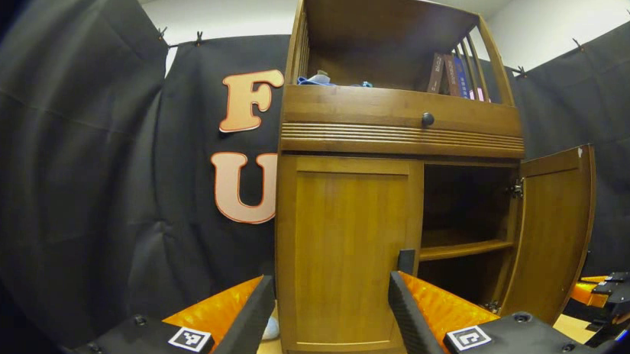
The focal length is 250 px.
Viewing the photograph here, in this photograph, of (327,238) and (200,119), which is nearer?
(327,238)

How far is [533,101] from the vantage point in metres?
0.864

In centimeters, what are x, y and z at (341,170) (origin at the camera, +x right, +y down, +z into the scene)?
(4.9, -1.3, 44.4)

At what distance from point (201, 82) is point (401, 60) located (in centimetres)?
92.5

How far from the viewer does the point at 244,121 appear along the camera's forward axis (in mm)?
978

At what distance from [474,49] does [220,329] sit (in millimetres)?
935

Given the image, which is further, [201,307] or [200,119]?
[200,119]

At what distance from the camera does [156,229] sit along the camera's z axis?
0.836m

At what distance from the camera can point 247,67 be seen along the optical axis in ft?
3.343

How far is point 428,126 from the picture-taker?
44.2 cm

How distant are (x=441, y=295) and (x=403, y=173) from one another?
0.364 metres

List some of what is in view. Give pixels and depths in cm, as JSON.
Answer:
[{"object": "inner shelf", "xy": [462, 247], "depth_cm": 48.1}, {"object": "round knob", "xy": [427, 118], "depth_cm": 42.4}, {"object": "wooden shoe cabinet", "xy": [400, 141], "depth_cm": 44.1}, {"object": "blue cloth", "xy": [317, 78], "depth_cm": 57.6}]

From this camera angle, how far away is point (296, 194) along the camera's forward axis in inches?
17.52

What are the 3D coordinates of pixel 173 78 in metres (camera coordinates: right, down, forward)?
(-0.715, -0.545, 0.978)

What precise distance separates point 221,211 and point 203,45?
3.232 feet

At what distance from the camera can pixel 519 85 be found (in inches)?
35.38

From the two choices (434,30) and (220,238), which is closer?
(434,30)

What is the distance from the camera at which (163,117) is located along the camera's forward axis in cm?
92.4
